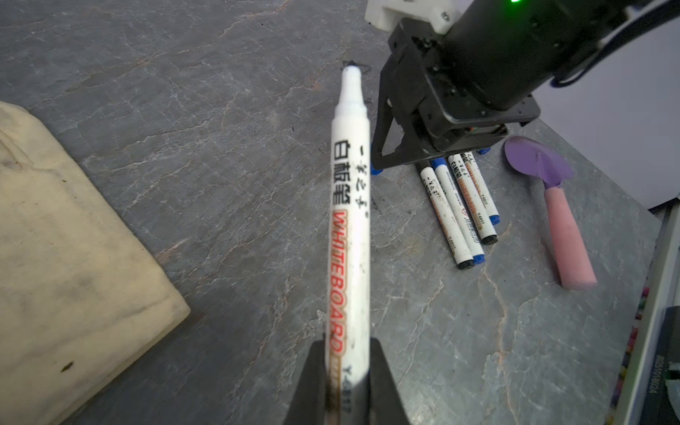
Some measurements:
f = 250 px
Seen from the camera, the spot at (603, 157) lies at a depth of 15.4 in.
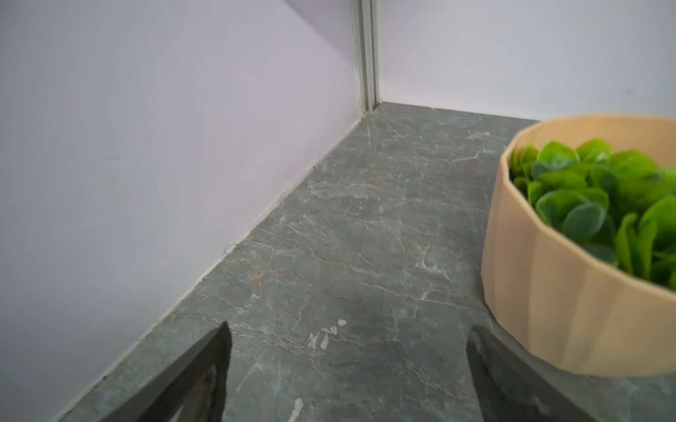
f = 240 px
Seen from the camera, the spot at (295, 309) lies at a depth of 9.1 in.
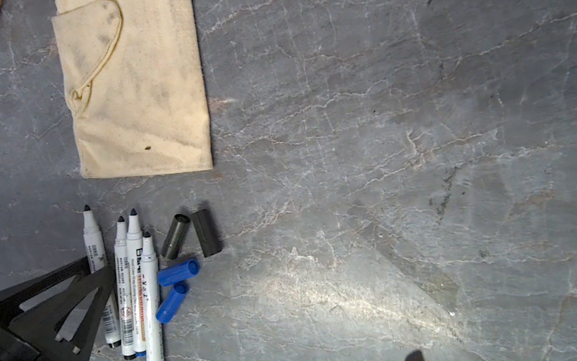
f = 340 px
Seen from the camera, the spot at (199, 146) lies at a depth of 10.5 in.
